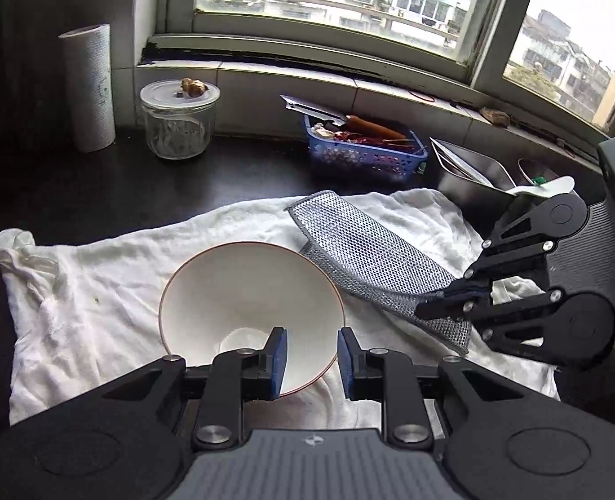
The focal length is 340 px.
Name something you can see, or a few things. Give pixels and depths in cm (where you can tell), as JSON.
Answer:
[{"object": "steel tray", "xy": [471, 170], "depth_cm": 42.4}, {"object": "white bowl", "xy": [243, 301], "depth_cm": 23.9}, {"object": "blue perforated basket", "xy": [364, 152], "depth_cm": 40.4}, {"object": "lidded glass jar", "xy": [179, 121]}, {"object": "silvery mesh scouring cloth", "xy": [360, 251]}, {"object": "paper towel roll", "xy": [90, 89], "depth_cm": 33.4}]

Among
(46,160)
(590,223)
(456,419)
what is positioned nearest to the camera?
(456,419)

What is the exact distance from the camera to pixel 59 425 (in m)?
0.048

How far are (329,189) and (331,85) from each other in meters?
0.161

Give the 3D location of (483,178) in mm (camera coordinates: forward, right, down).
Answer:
(467, 275, -113)

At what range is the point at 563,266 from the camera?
0.189 m

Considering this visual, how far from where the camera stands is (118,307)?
0.243 metres

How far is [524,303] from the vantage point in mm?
200

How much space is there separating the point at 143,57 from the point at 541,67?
732 mm

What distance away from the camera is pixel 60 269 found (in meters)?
0.235

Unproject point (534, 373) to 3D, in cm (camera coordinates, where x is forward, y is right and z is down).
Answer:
(26.3, 22.9, 12.4)

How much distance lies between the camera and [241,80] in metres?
0.423

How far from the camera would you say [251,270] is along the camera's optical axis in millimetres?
237

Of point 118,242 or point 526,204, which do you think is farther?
point 526,204

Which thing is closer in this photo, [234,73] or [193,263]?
[193,263]

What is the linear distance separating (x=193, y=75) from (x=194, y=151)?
12.0 cm

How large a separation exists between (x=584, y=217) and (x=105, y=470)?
29.7 centimetres

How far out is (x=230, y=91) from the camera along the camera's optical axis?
43.3 centimetres
